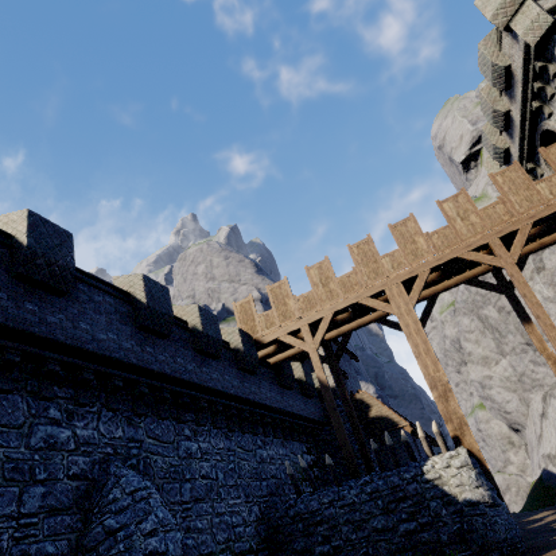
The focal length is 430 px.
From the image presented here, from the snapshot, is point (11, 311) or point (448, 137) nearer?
point (11, 311)

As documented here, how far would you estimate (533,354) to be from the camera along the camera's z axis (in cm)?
4304

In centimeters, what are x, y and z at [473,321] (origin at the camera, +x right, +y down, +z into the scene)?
(2378, 546, 5335)

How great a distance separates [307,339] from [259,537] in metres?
7.71

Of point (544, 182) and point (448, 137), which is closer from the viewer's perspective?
point (544, 182)

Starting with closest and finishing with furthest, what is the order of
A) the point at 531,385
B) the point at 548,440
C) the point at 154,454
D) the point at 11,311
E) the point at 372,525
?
the point at 11,311 → the point at 154,454 → the point at 372,525 → the point at 548,440 → the point at 531,385

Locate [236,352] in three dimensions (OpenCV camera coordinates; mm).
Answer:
(-1793, 3189, 18020)

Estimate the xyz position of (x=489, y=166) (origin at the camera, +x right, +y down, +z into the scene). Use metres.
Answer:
(11.76, -6.13, 25.08)

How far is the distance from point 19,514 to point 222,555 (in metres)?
6.78

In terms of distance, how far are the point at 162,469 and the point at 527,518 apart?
17295 millimetres

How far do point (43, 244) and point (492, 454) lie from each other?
205ft

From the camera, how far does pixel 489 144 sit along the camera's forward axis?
2282 centimetres

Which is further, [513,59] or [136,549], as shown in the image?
[513,59]

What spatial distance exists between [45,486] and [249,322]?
39.7 feet

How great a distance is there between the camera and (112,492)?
920cm

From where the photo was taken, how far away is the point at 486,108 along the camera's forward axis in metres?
20.9

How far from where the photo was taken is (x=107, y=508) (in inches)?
352

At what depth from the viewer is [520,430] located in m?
48.8

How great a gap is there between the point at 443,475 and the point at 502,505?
1775 mm

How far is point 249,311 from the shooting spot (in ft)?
65.6

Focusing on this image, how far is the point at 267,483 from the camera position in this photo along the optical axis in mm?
16555

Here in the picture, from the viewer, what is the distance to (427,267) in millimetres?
17214

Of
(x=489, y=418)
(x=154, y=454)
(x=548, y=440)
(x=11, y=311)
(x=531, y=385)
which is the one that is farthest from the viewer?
(x=489, y=418)
